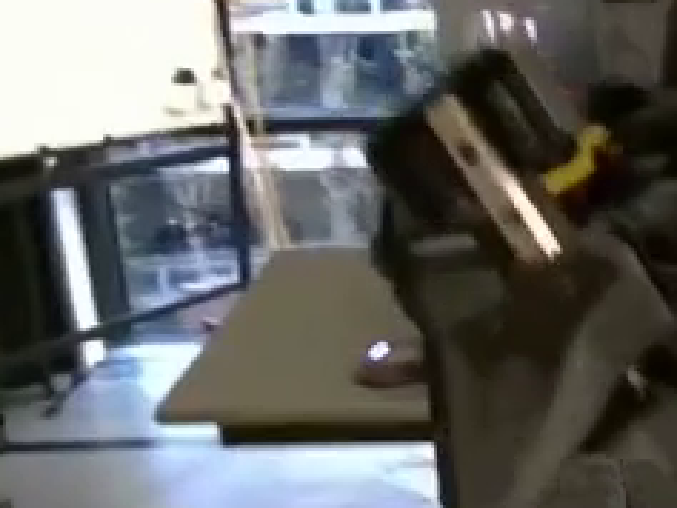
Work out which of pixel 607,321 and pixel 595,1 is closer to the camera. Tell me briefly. Closer: pixel 607,321
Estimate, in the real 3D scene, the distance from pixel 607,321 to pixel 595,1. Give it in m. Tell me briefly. Estimated: 0.79 m.
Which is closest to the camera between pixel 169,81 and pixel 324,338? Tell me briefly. The nearer one is pixel 324,338.
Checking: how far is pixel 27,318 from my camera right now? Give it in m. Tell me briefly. About 3.07 m.
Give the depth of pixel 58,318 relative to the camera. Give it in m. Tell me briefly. Looks like 3.20 m.
